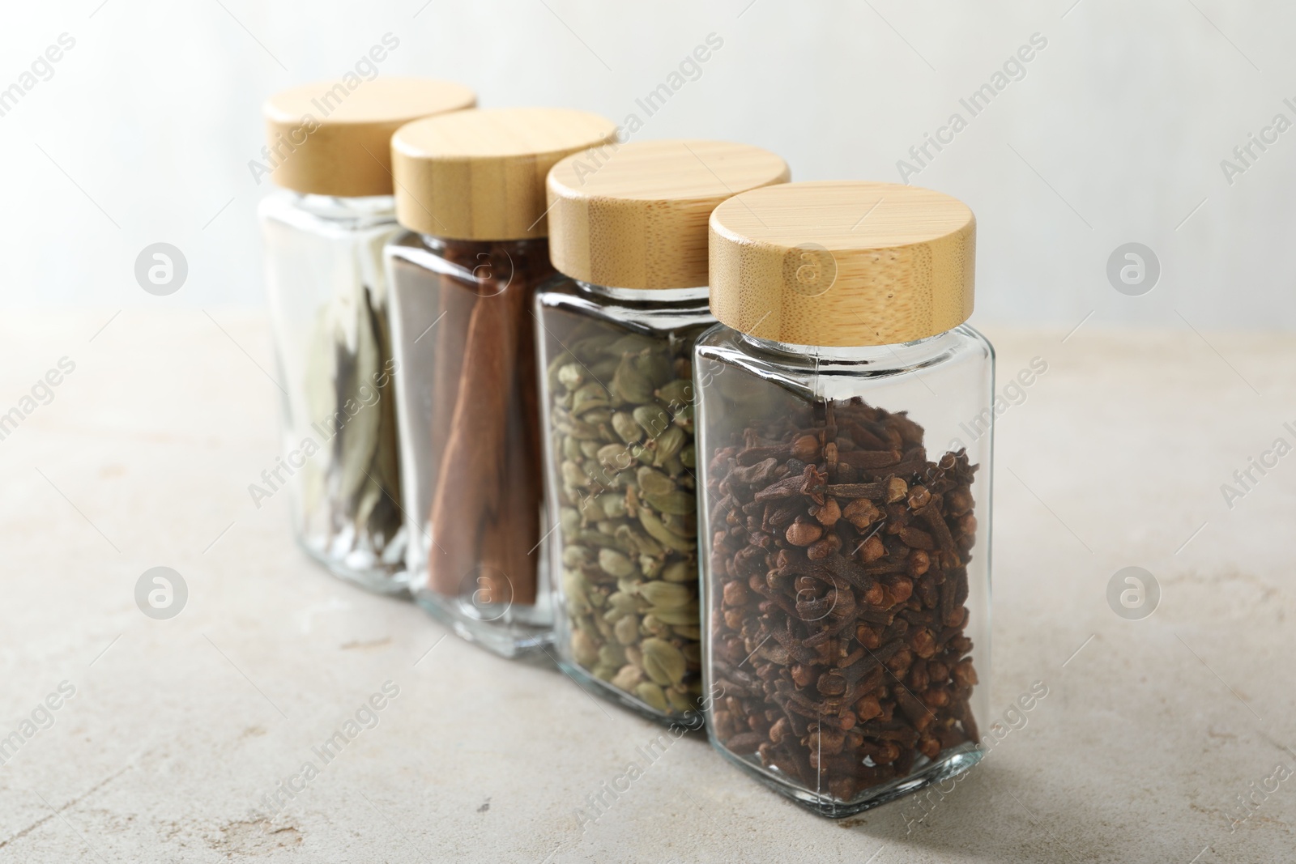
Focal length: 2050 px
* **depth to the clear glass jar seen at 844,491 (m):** 0.341
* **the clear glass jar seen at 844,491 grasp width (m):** 0.049
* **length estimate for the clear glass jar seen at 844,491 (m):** 0.107
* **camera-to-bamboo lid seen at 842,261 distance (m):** 0.329
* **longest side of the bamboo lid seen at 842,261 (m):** 0.043
